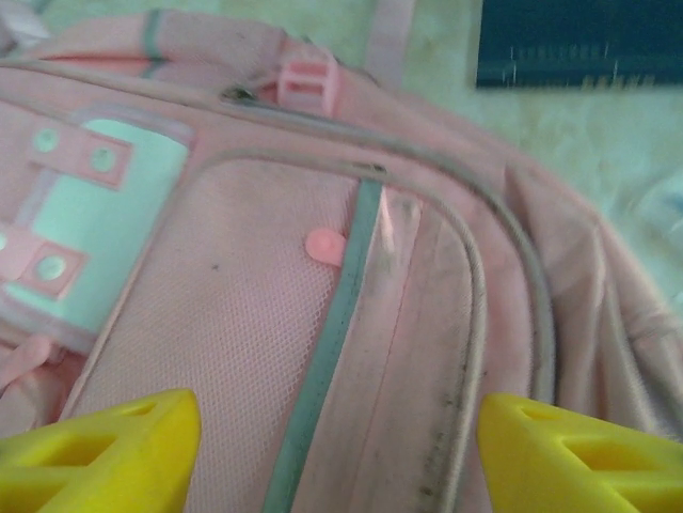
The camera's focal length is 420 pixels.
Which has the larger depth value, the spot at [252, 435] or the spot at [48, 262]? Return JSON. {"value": "spot at [48, 262]"}
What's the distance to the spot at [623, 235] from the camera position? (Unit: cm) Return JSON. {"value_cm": 19.7}
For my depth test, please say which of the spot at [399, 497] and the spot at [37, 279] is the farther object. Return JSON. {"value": "spot at [37, 279]"}
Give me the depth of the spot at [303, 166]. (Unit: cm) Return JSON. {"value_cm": 19.0}
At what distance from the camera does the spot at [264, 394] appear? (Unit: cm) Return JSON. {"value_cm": 15.0}
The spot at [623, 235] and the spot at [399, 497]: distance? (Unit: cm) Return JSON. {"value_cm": 15.9}
